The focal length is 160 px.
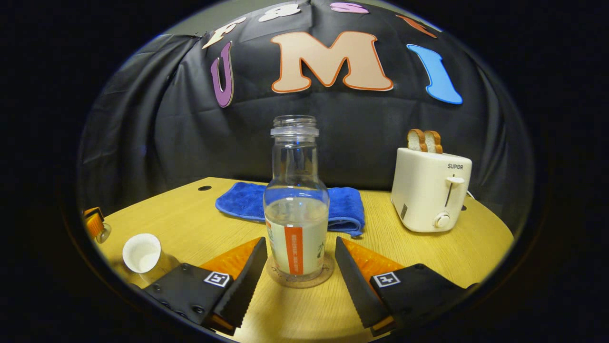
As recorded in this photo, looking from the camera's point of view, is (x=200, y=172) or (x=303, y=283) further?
(x=200, y=172)

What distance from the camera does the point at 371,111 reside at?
1.161 feet

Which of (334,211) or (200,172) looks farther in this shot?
(200,172)

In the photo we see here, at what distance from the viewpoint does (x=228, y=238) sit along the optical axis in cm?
22.5

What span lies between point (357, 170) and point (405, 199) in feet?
0.66

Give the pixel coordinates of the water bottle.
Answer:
(296, 209)

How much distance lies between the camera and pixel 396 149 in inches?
14.60

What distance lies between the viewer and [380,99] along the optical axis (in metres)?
0.33

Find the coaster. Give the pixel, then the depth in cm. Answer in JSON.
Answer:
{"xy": [299, 278], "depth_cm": 13.5}

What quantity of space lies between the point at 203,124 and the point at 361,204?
70.8 centimetres

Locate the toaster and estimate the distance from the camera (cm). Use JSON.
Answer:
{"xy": [430, 188], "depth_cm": 17.8}

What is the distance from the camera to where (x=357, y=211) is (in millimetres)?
261

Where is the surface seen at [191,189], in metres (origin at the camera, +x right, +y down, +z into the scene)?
(-0.457, 0.064, 0.481)

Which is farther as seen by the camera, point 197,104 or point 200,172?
point 200,172

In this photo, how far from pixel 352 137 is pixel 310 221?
354 mm

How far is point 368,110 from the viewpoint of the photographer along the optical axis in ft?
1.17

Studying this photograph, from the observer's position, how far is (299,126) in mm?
103

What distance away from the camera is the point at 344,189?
37.6 centimetres

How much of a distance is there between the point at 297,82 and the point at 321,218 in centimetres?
44.8

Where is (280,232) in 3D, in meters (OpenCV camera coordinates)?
(-0.020, 0.052, 0.113)
